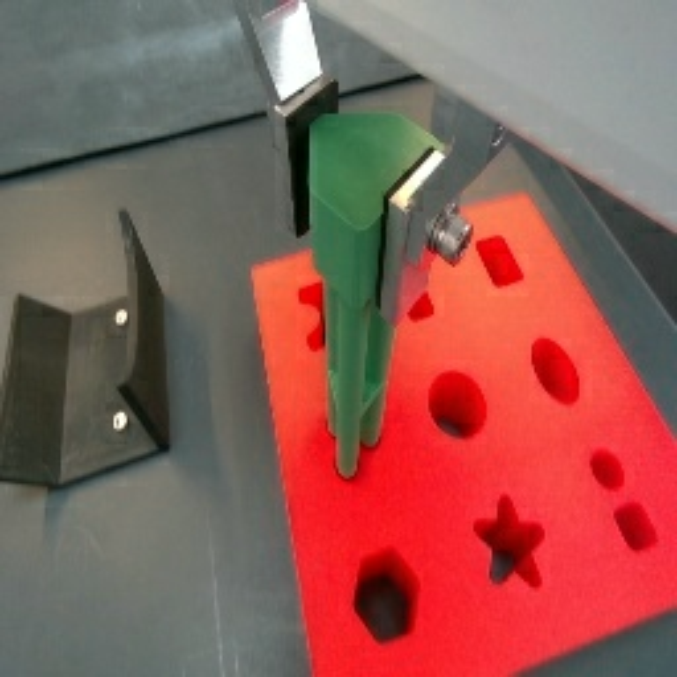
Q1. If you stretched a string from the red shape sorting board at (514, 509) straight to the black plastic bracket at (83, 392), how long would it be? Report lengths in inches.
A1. 12.2 inches.

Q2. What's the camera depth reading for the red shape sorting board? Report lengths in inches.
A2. 8.9 inches.

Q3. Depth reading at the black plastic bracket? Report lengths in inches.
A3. 12.5 inches.

